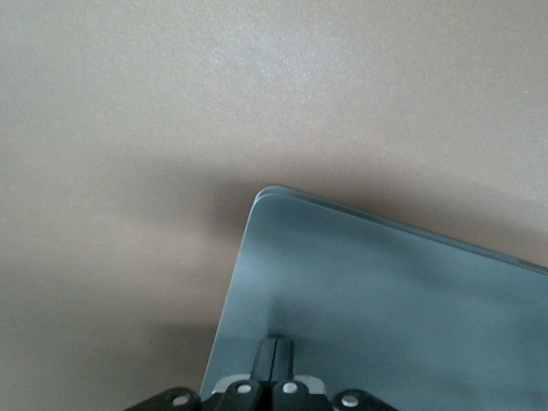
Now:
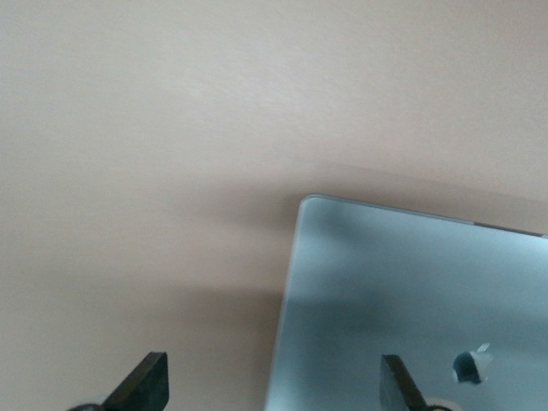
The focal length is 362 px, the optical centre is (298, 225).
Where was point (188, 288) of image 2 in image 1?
[64, 308]
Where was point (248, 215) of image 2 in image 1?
[165, 207]
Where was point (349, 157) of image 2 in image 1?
[337, 134]
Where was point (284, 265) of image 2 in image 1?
[217, 290]
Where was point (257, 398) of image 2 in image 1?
out of view
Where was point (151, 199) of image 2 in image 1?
[7, 162]
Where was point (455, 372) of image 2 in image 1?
out of view
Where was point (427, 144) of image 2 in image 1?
[462, 129]
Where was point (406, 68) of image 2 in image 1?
out of view
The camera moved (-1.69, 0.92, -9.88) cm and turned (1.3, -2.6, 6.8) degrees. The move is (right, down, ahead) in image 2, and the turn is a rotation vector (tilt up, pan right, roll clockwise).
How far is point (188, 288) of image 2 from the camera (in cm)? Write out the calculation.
Same point in image 1: (64, 308)
Lens distortion: small
Corrected for the turn = (64, 308) rotated by (-1.3, 2.6, -6.8) degrees = (97, 340)
Disparity in x = 97 - 188 = -91 px
Pixels from centre = 97 - 298 = -201 px
Depth = (focal length * move right - pixels from centre * move ahead) / disparity = (362 * (-1.69) - (-201) * (-9.88)) / (-91) = (-611.78 - 1985.88) / (-91) = -2597.66 / (-91) = 28.5 cm
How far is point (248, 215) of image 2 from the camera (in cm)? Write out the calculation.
Same point in image 1: (165, 207)
Lens distortion: small
Corrected for the turn = (165, 207) rotated by (-1.3, 2.6, -6.8) degrees = (183, 230)
Disparity in x = 183 - 248 = -65 px
Pixels from centre = 183 - 298 = -115 px
Depth = (focal length * move right - pixels from centre * move ahead) / disparity = (362 * (-1.69) - (-115) * (-9.88)) / (-65) = (-611.78 - 1136.2) / (-65) = -1747.98 / (-65) = 26.9 cm
